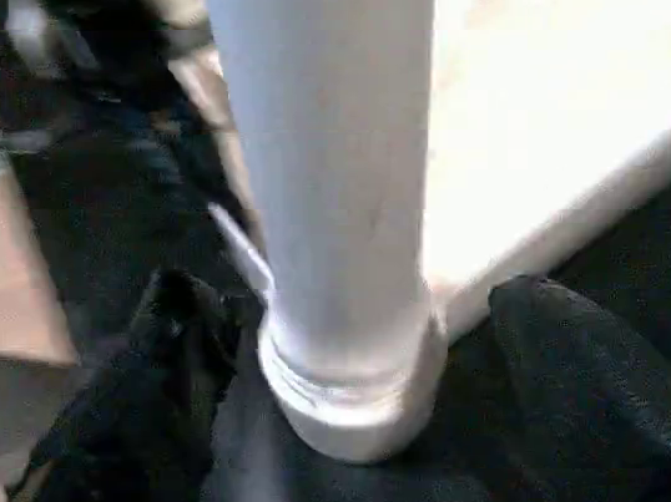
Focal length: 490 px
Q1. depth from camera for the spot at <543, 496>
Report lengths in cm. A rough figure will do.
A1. about 16 cm

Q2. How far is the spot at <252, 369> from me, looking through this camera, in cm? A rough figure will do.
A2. about 20 cm

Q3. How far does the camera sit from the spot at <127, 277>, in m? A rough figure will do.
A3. about 0.23 m

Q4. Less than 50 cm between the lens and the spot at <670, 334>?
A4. yep

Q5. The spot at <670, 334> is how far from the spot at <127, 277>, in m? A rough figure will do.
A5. about 0.24 m

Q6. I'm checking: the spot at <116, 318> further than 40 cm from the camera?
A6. nope

